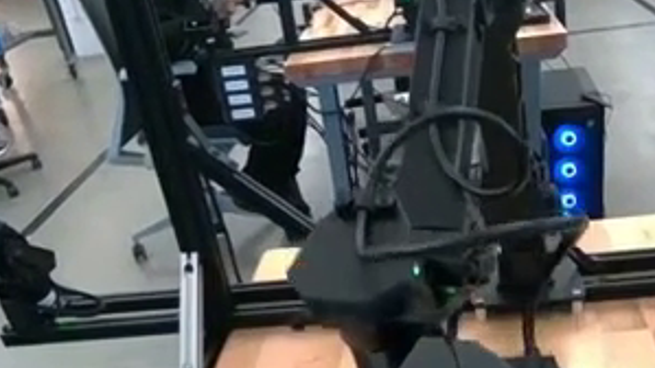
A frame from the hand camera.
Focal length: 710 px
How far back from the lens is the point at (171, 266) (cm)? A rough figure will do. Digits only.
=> 279
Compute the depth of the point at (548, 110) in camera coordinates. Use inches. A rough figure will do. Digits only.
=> 93
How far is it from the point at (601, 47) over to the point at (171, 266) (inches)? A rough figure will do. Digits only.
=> 129
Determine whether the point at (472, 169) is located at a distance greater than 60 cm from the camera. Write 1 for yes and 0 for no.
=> 0
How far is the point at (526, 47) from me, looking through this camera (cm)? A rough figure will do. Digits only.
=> 191
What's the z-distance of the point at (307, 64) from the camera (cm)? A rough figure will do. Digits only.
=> 204
